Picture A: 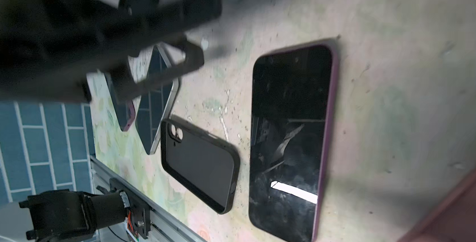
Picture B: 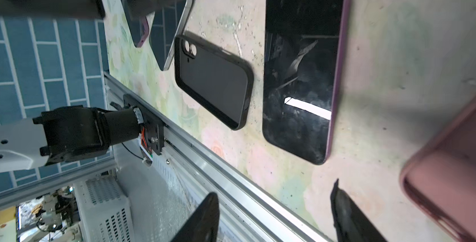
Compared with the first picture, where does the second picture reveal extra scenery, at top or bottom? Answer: bottom
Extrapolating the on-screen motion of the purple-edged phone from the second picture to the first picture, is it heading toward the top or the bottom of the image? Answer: the bottom
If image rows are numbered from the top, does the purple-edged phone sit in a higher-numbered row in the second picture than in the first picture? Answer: no
